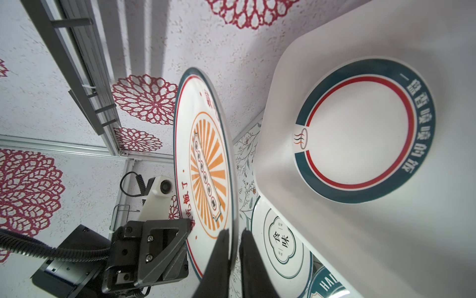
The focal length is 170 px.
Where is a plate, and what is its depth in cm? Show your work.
Position in the image: (364, 126)
Edges: (334, 70), (392, 190)
Span in pixels = √((392 - 334)² + (190 - 70)²) = 133 px
True span ≈ 17.3 cm
Depth = focal length · true span / span in pixels = 170 · 17.3 / 133 = 22.1 cm
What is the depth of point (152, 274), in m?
0.18
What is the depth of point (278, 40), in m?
0.32
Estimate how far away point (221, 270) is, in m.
0.07
